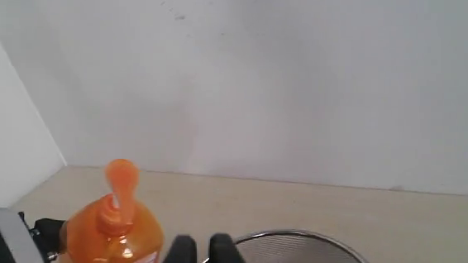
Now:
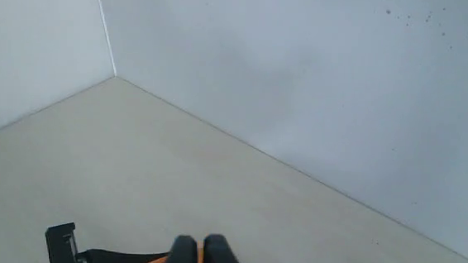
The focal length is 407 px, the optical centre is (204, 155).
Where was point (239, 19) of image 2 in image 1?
[139, 74]
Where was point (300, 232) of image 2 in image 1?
[234, 217]
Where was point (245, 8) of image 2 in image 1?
[140, 65]
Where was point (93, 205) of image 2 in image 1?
hidden
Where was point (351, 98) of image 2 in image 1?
[232, 101]
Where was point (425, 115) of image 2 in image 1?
[280, 93]
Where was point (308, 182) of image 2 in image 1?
[235, 183]
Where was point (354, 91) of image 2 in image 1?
[232, 95]
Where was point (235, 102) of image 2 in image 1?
[159, 141]
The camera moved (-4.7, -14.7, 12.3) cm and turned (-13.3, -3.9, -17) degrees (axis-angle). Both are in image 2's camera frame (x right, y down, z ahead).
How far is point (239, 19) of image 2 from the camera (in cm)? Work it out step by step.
Match in image 1: (139, 74)
Lens distortion: small
Without the rotation = (139, 74) rotated by (13.3, 3.9, 17) degrees = (206, -42)
Disparity in y = -42 − 19 = -61 px
Pixels from centre = -42 − 155 = -197 px
Depth = (focal length × move down − pixels from centre × move ahead) / disparity = (407 × (-14.7) − (-197) × 12.3) / (-61) = (-5982.9 − (-2423.1)) / (-61) = -3559.8 / (-61) = 58.4 cm
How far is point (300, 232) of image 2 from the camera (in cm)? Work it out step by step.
Match in image 1: (234, 217)
Lens distortion: small
Without the rotation = (234, 217) rotated by (13.3, 3.9, 17) degrees = (256, 134)
Disparity in y = 134 − 232 = -98 px
Pixels from centre = 134 − 155 = -21 px
Depth = (focal length × move down − pixels from centre × move ahead) / disparity = (407 × (-14.7) − (-21) × 12.3) / (-98) = (-5982.9 − (-258.3)) / (-98) = -5724.6 / (-98) = 58.4 cm
